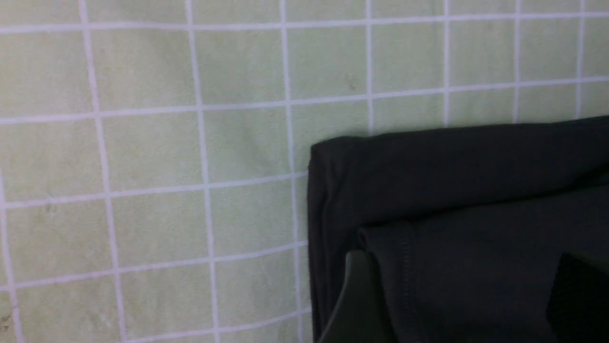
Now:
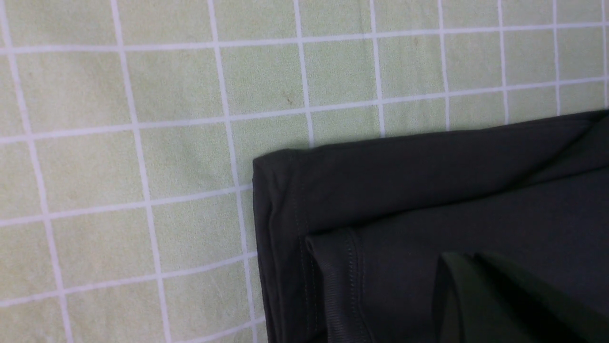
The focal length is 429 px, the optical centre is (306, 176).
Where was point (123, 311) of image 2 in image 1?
[178, 291]
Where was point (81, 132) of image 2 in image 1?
[144, 112]
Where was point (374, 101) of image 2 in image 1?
[440, 89]
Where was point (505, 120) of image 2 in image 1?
[576, 114]
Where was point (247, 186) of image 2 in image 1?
[303, 173]
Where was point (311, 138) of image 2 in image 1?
[371, 126]
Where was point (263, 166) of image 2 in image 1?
[321, 153]
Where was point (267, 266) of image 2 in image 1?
[320, 255]
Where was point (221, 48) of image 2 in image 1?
[288, 29]
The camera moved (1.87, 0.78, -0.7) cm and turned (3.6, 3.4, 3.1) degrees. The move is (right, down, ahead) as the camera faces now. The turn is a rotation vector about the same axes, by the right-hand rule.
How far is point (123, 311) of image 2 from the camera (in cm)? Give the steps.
Same point in image 1: (178, 291)
Lens distortion: small
Without the rotation = (178, 291) rotated by (-3.6, -3.4, -3.1) degrees = (154, 331)
Parallax in x = 154 - 123 = 31 px
Pixels from centre = 154 - 306 = -152 px
Depth = (focal length * move right - pixels from centre * move ahead) / parallax = (429 * 1.87 - (-152) * (-0.7)) / 31 = (802.23 - 106.4) / 31 = 695.83 / 31 = 22.4 cm
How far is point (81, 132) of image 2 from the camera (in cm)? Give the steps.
Same point in image 1: (144, 112)
Lens distortion: small
Without the rotation = (144, 112) rotated by (-3.6, -3.4, -3.1) degrees = (113, 148)
Parallax in x = 113 - 81 = 32 px
Pixels from centre = 113 - 306 = -193 px
Depth = (focal length * move right - pixels from centre * move ahead) / parallax = (429 * 1.87 - (-193) * (-0.7)) / 32 = (802.23 - 135.1) / 32 = 667.13 / 32 = 20.8 cm
